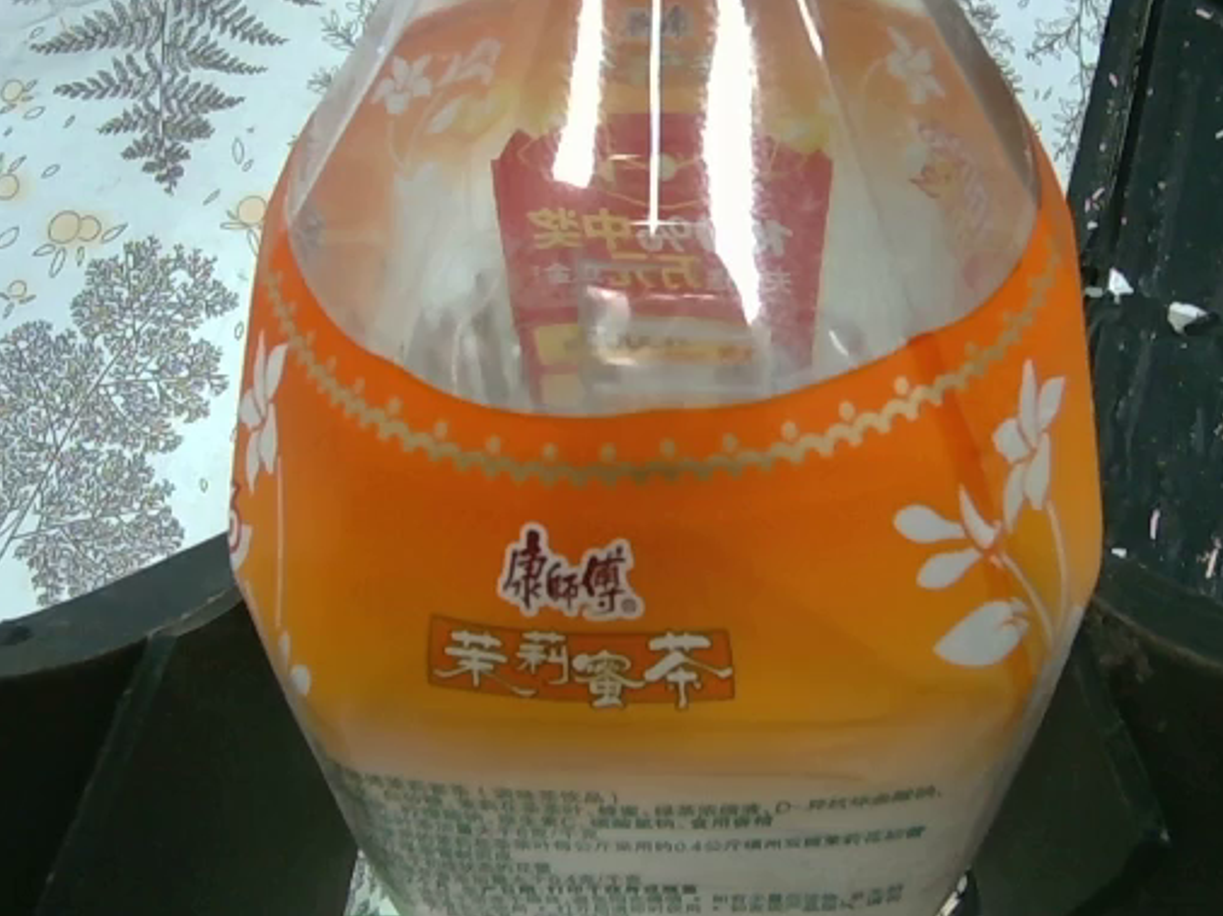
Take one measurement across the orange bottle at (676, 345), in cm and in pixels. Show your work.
Actual size ≈ 6.6 cm
Opposite edges: (250, 345), (1084, 345)
Size in pixels = 1084 - 250 = 834 px
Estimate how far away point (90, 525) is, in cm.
29.3
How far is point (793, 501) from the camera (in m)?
0.06
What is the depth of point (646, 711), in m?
0.07
